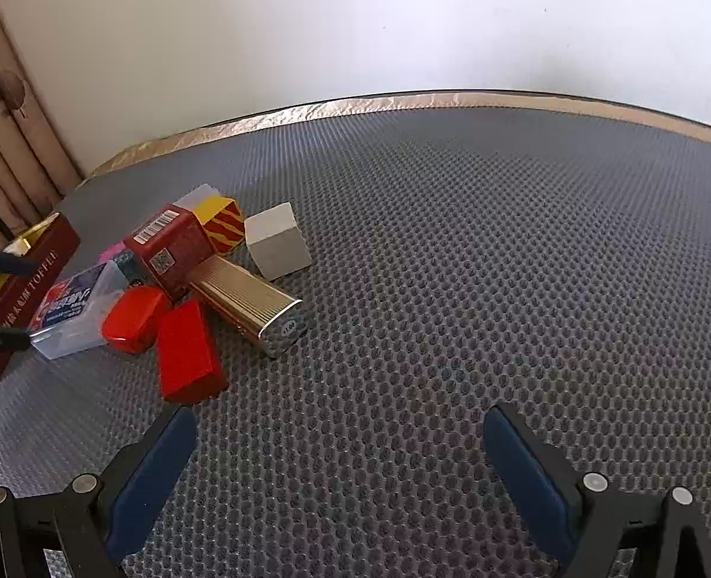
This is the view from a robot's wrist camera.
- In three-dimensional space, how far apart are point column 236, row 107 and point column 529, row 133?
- 18.9 inches
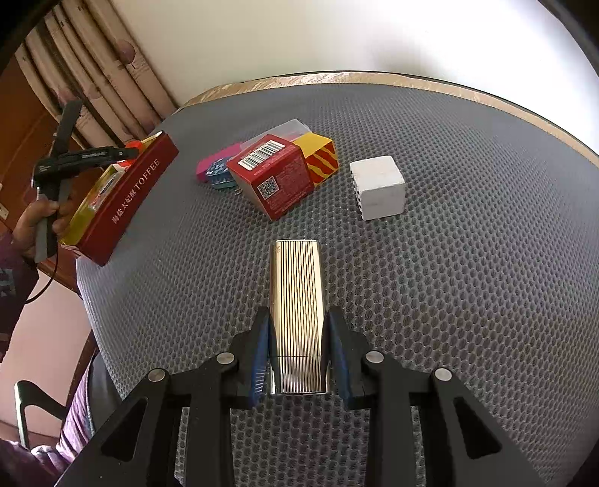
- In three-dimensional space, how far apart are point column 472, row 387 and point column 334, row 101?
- 14.0 inches
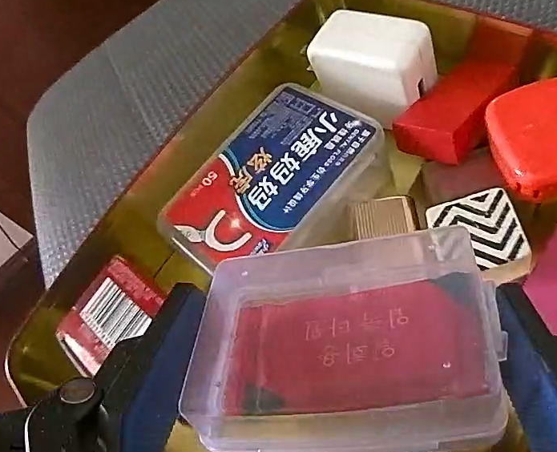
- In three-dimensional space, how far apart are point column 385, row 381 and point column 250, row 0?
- 11.7 inches
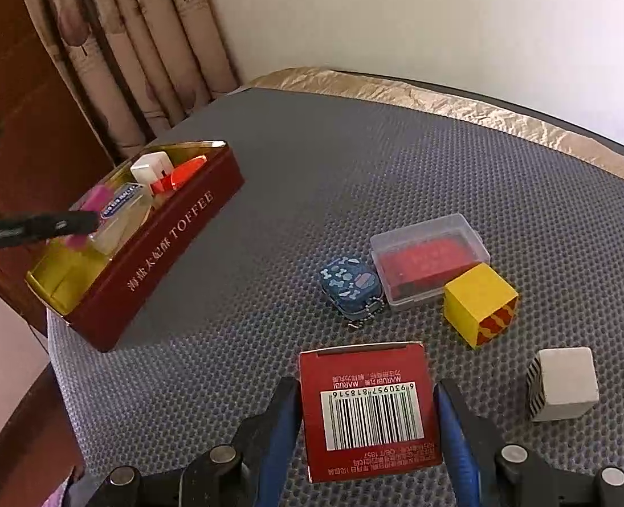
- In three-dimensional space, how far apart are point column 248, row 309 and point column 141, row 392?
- 4.3 inches
